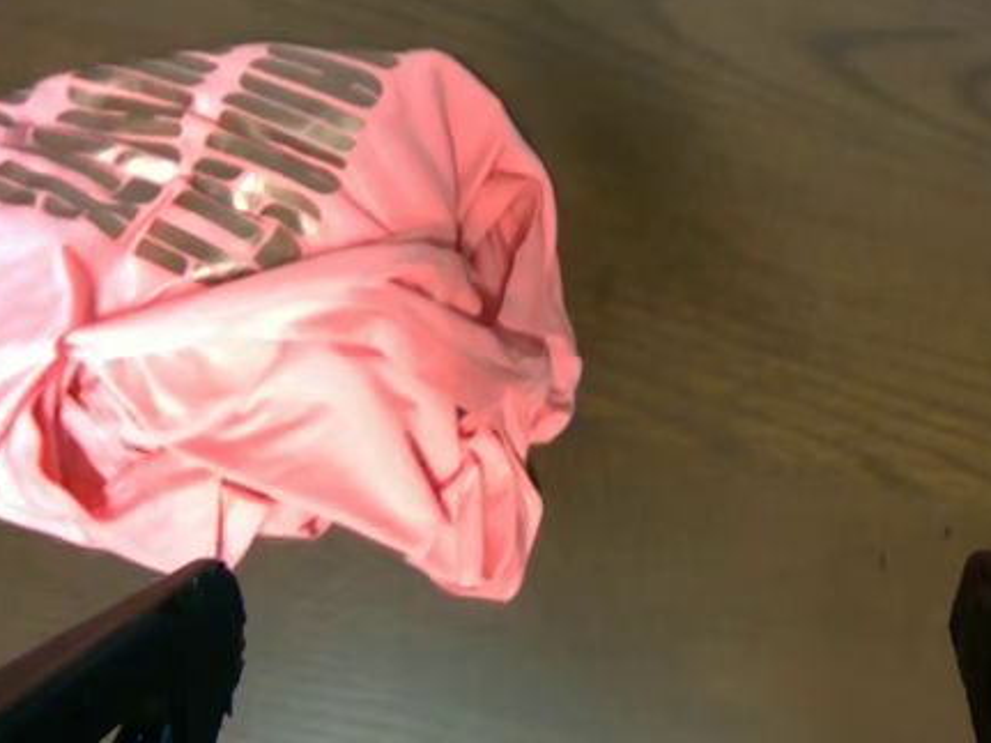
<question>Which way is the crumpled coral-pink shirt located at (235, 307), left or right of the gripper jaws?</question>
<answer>left</answer>
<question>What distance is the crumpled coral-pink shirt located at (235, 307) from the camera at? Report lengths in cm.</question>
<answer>31 cm</answer>
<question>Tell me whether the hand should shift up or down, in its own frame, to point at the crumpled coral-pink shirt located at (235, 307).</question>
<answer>down</answer>
